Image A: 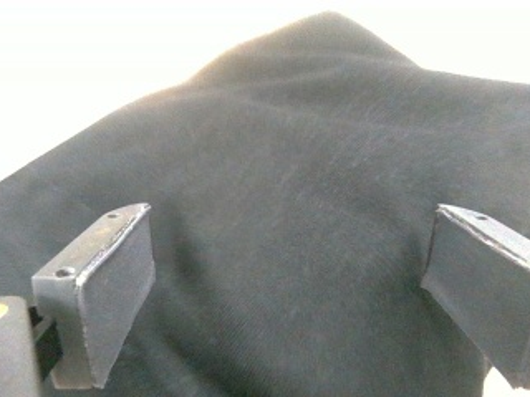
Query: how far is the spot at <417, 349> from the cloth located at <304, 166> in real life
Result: 7.9 cm
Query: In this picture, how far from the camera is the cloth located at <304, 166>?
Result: 14.9 cm
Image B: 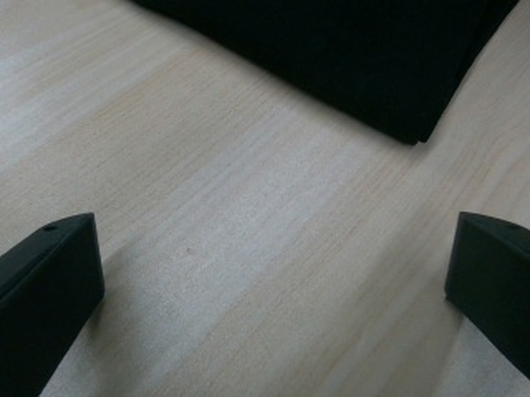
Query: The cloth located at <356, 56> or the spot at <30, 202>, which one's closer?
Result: the spot at <30, 202>
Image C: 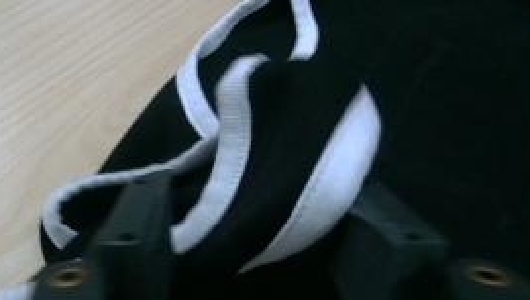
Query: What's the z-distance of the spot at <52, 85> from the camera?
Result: 21.4 cm
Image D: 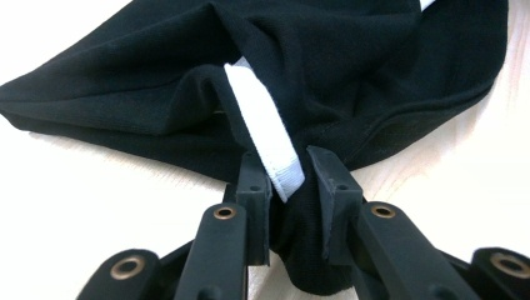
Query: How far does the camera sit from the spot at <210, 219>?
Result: 7.0 cm
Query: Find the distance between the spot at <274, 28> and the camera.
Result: 13.7 cm
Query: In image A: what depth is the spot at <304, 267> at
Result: 11.9 cm
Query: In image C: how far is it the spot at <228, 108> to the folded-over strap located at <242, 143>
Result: 1.1 cm
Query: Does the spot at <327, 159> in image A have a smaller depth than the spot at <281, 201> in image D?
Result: nope
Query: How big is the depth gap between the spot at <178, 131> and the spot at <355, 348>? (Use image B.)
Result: 2.8 cm
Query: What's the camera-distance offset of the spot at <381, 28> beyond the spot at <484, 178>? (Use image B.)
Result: 2.6 cm
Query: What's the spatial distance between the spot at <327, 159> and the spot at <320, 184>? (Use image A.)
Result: 1.3 cm
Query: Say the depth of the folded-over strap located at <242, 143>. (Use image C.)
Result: 10.5 cm
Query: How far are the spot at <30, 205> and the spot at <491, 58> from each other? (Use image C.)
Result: 24.0 cm
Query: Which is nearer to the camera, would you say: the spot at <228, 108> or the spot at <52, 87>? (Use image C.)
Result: the spot at <228, 108>
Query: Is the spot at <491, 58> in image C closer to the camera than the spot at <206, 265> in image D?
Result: nope
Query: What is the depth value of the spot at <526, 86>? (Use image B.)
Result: 14.8 cm
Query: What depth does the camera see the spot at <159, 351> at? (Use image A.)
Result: 10.3 cm
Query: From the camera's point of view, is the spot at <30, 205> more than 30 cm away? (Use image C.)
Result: nope
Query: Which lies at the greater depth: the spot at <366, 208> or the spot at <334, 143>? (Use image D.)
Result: the spot at <334, 143>
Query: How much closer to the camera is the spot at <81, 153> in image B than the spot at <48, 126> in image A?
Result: 5.3 cm
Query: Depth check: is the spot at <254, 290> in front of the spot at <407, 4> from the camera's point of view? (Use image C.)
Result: yep
